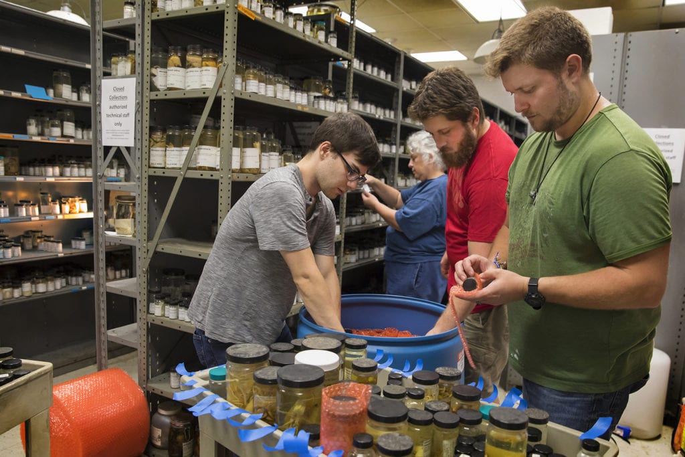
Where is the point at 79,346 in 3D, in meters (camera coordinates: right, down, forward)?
(-2.47, 1.10, 4.44)

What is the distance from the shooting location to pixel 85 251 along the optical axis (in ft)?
14.6

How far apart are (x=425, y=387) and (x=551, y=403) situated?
0.52 metres

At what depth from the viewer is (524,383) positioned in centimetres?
142

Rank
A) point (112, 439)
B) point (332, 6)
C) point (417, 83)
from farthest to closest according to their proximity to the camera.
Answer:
point (417, 83), point (332, 6), point (112, 439)

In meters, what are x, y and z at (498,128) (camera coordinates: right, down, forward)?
(0.67, -0.43, 2.02)

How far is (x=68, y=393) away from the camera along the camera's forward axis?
232cm

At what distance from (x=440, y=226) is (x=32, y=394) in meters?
2.50

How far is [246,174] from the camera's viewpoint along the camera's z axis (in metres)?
2.35

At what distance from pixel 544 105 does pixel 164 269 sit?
2202mm

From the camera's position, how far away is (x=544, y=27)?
116cm

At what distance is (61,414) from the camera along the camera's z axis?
224 cm

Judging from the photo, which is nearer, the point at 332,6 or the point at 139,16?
the point at 139,16

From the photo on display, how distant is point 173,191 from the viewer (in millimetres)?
2371

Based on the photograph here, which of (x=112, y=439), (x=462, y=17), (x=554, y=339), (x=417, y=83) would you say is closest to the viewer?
(x=554, y=339)

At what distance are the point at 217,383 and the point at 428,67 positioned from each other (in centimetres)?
488

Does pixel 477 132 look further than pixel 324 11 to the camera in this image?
No

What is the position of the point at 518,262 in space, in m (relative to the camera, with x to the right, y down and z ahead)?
(0.52, 0.10, 1.39)

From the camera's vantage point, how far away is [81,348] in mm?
4367

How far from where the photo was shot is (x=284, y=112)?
298cm

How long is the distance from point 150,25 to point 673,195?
346 centimetres

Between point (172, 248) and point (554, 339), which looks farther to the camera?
point (172, 248)

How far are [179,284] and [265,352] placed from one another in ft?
5.88
